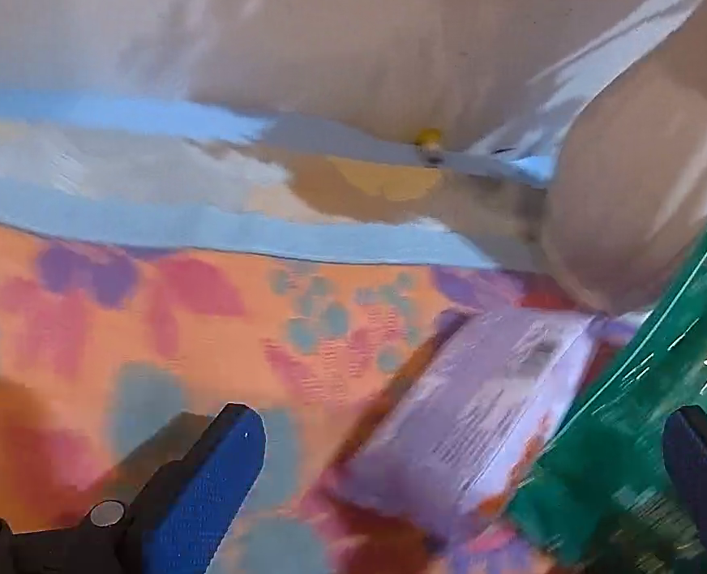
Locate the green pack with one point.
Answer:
(701, 400)

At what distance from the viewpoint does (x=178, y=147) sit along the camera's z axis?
200 millimetres

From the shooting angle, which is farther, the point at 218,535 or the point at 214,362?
the point at 214,362

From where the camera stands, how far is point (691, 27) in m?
0.130

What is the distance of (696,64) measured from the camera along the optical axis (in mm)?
128

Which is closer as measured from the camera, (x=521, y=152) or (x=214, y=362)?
(x=214, y=362)

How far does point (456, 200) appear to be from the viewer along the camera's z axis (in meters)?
0.225

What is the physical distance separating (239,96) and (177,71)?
35 mm

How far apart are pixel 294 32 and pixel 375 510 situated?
0.199 meters

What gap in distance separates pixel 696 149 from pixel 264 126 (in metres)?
0.187

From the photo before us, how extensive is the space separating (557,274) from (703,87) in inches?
4.00

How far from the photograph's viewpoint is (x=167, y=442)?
0.424ft

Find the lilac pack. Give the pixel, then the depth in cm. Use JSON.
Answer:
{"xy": [474, 416], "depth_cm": 11.7}

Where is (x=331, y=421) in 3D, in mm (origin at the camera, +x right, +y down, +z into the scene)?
(-8, 40, 146)

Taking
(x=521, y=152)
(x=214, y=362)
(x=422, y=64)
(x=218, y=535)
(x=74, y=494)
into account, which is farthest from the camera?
(x=521, y=152)

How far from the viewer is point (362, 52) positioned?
0.727ft

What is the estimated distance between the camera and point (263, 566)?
0.116 metres

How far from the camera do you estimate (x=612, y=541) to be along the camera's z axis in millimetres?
123

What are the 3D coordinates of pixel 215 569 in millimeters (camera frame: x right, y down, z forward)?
(-40, 73, 113)
